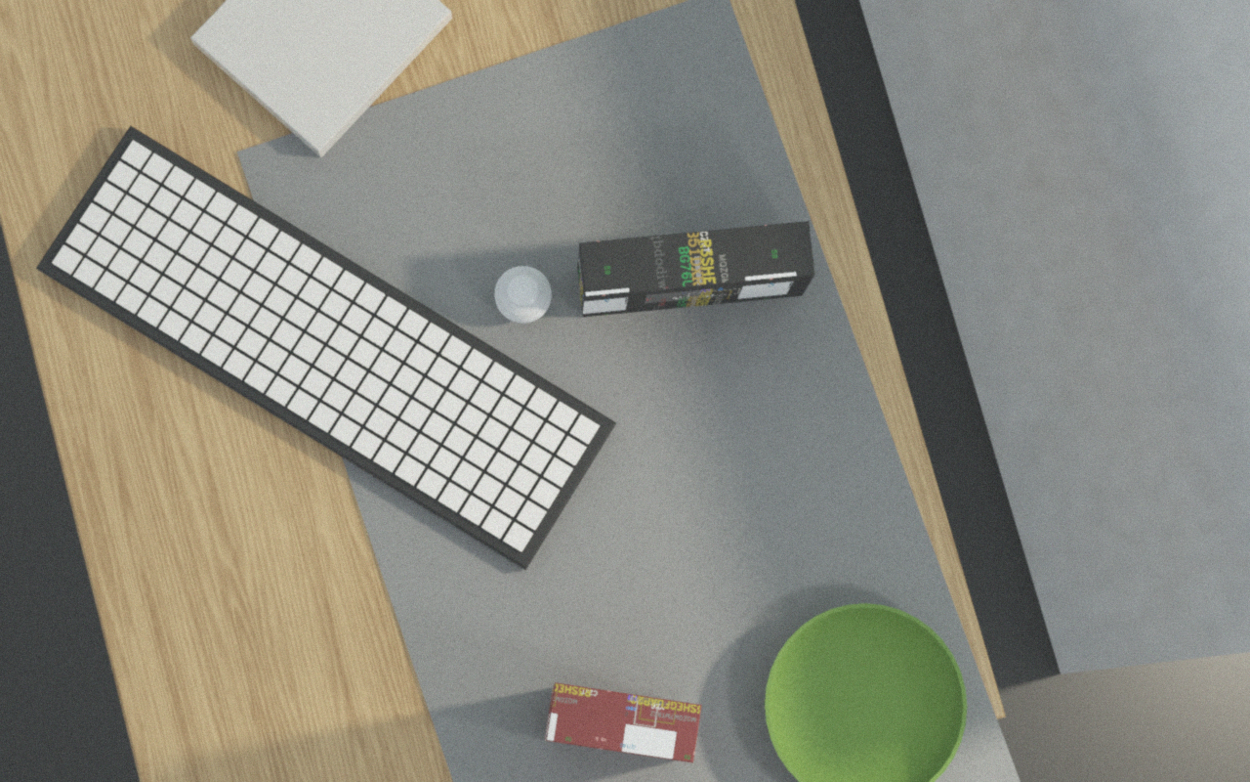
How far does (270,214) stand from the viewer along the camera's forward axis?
1.861 m

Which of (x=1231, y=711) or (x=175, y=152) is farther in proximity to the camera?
(x=1231, y=711)

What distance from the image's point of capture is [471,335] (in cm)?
185.4

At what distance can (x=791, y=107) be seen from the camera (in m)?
1.904

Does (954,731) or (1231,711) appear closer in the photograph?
(954,731)

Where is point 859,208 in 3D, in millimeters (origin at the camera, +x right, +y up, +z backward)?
(267, 207, -2789)

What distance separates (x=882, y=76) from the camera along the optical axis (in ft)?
9.223

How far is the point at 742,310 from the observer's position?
6.163ft

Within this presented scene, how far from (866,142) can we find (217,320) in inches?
44.95

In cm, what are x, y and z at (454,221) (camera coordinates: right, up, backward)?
(-13.1, 13.0, -188.0)

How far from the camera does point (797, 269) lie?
1.793m

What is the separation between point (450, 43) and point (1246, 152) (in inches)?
23.96

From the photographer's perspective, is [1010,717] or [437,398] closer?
[437,398]

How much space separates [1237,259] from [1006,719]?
104.1 cm

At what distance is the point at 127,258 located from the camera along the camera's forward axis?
184.9 centimetres

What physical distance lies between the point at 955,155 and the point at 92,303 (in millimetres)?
1043

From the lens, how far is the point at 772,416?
186.8cm
